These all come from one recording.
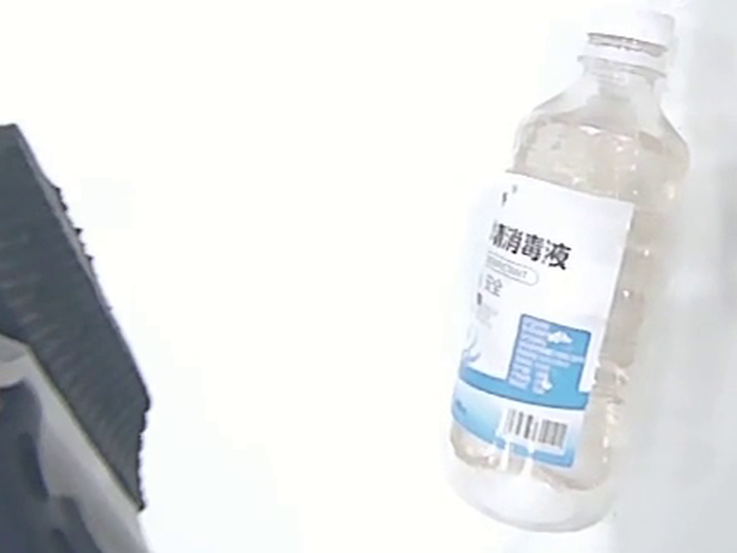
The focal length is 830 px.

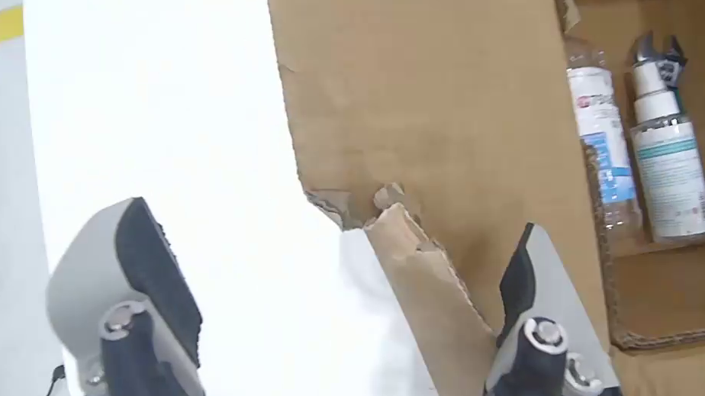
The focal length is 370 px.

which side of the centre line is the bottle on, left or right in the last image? Right
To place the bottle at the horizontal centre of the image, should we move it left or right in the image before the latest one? Left
